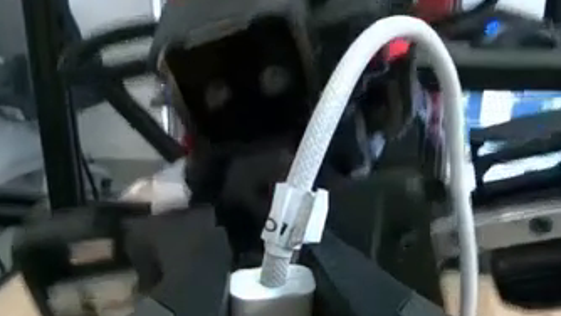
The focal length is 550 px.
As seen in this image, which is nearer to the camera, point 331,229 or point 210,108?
point 331,229

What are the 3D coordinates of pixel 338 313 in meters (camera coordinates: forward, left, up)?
(0.077, -0.008, -0.022)

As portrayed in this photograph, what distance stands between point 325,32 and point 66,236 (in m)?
0.101

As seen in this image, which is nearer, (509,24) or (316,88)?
(316,88)

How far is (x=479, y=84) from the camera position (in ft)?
2.832

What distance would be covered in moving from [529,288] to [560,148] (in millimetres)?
43

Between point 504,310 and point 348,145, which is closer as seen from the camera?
point 348,145

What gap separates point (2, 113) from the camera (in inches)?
107.22

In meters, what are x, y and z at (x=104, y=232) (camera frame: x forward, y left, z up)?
(0.167, 0.055, -0.024)

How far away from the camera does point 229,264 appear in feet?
0.284

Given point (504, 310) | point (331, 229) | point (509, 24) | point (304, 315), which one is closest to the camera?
point (304, 315)

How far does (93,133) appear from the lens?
297.0cm

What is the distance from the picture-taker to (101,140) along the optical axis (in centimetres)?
297.8

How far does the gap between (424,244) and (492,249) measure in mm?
39

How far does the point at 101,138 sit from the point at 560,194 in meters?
3.014

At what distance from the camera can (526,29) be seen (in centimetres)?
92.9

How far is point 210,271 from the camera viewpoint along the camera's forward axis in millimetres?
82

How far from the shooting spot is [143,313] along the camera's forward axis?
68mm

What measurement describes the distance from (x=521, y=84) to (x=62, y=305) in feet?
2.689

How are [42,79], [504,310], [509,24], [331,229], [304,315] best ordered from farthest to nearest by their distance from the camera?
[509,24] → [42,79] → [504,310] → [331,229] → [304,315]

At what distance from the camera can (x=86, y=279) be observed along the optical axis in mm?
171

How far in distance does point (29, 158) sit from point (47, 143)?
2.588 metres

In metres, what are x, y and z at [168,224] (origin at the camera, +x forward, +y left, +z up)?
(0.155, 0.033, -0.019)
